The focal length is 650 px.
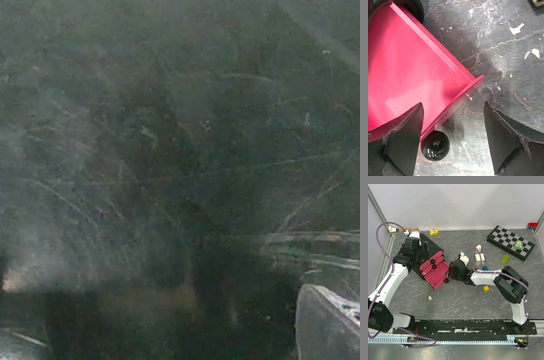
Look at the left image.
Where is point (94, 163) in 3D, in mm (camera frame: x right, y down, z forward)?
(-20, -4, 149)

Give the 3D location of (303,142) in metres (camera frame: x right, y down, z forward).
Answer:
(0.029, -0.008, 0.156)

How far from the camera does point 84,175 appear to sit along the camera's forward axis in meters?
0.149

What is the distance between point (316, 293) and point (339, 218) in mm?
25

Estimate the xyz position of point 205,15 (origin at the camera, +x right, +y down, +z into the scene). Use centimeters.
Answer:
(0.5, -3.8, 15.4)

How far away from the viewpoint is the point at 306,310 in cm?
14.1

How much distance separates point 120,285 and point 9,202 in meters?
0.032

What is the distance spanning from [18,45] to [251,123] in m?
0.057

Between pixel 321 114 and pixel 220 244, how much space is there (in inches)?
1.54

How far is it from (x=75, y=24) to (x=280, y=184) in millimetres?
60

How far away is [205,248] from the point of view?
0.152 m

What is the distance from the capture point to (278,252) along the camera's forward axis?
0.154m

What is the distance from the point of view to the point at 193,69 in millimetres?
153

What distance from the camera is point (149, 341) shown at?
149 millimetres

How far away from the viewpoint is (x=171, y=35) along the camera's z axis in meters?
0.153

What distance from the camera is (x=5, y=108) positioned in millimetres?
147

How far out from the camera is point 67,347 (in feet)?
0.483
